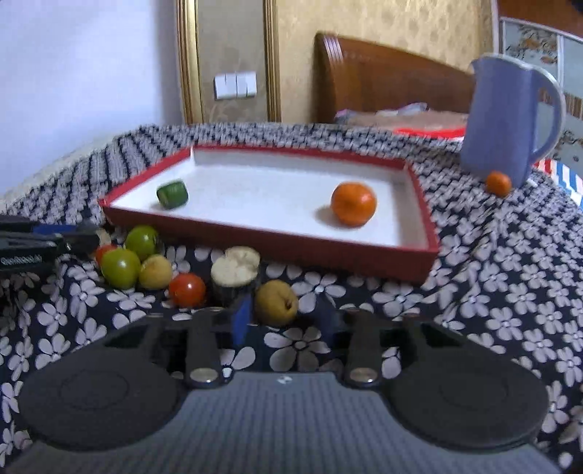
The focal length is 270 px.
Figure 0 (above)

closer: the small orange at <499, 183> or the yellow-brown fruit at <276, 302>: the yellow-brown fruit
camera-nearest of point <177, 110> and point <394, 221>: point <394, 221>
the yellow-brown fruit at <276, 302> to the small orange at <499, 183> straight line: 0.38 m
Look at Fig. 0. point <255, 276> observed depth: 0.17 m
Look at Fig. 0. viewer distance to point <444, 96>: 1.52 m
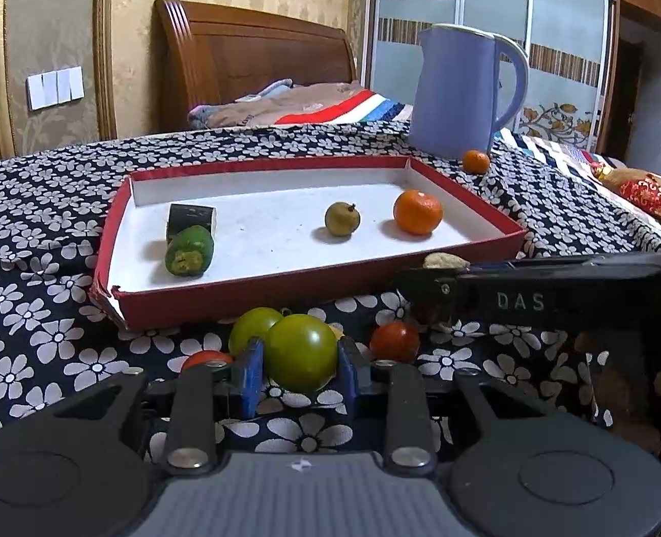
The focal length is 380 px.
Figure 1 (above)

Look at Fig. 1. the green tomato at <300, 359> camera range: 0.14 m
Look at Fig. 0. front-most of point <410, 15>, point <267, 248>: point <267, 248>
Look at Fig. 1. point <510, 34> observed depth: 2.73 m
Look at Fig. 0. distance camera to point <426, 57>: 1.35 m
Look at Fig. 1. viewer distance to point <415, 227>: 0.33 m
